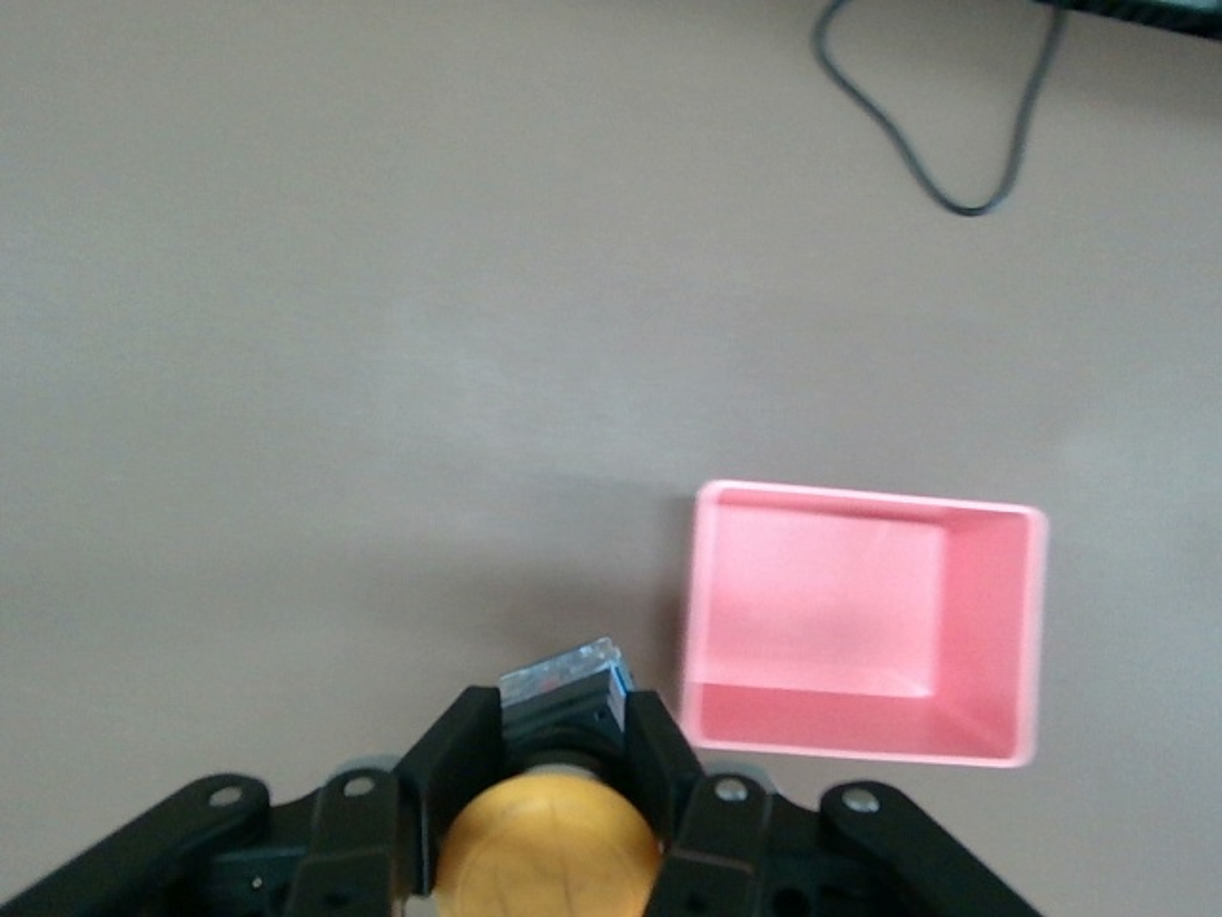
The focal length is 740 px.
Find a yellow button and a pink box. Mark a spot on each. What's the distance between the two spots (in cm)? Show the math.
Yellow button: pixel (548, 841), depth: about 11.6 cm
Pink box: pixel (863, 621), depth: about 37.2 cm
Gap in the image plane: about 13.7 cm
Depth gap = 37.2 - 11.6 = 25.6 cm
Total distance = sqrt(gap in the image plane^2 + depth gap^2) = sqrt(13.7^2 + 25.6^2) = 29.0 cm
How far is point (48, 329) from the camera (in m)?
0.362
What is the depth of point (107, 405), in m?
0.361
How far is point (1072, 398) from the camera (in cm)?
38.4
